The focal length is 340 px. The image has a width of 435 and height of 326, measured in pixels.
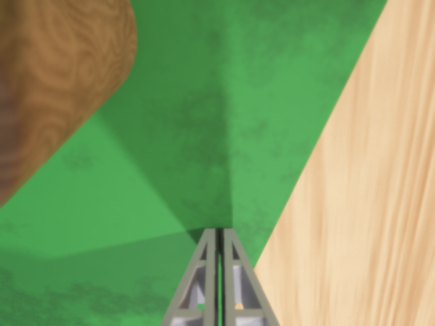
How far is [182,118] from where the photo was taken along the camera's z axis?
4.25 inches

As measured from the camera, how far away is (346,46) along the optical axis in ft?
0.316

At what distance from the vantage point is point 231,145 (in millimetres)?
112

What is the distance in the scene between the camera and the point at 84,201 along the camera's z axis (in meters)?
0.124

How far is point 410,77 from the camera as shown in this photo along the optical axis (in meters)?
0.101

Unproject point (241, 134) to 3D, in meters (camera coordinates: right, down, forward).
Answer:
(0.008, -0.009, 0.110)

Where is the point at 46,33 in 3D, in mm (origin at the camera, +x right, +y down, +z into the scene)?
(-24, -19, 48)

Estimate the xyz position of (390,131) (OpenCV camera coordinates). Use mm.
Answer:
(56, -10, 110)

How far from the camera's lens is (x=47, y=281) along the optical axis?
144 millimetres

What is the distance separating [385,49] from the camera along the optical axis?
0.097 meters

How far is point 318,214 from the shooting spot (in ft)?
0.413

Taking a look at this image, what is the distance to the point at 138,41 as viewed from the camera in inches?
3.82
